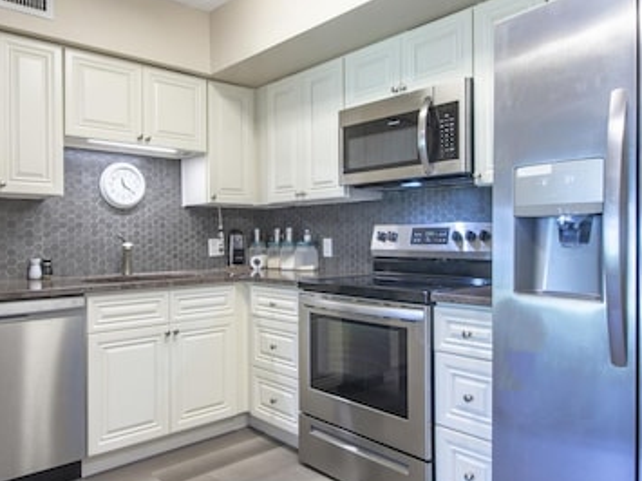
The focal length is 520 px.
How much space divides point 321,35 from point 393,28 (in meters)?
0.36

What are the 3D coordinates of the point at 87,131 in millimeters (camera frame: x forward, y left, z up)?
(2736, 1295, 605)

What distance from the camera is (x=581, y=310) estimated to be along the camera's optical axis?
150 cm

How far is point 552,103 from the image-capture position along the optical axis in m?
1.55

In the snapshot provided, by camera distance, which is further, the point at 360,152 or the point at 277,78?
the point at 277,78

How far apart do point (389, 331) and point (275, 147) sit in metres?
1.63

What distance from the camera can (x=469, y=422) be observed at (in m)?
2.03

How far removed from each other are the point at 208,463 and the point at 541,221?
2.02m

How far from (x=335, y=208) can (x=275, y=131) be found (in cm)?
65

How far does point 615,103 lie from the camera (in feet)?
4.62

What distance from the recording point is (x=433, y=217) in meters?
2.78

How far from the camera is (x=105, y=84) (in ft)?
9.20

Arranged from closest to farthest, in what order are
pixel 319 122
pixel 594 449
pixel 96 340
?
pixel 594 449
pixel 96 340
pixel 319 122

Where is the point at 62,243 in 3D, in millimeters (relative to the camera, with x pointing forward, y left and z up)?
(2929, 1533, -16)

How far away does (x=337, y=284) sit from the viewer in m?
2.48

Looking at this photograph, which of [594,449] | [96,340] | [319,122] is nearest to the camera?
[594,449]

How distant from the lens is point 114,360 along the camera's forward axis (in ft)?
8.33

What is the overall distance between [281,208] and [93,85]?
1.56 metres

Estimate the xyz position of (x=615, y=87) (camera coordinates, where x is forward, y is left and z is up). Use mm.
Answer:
(1421, -775, 407)

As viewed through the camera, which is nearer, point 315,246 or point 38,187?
point 38,187

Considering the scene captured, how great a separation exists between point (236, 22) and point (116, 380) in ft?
6.90

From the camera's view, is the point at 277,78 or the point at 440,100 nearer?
the point at 440,100

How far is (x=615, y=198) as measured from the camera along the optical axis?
138 cm
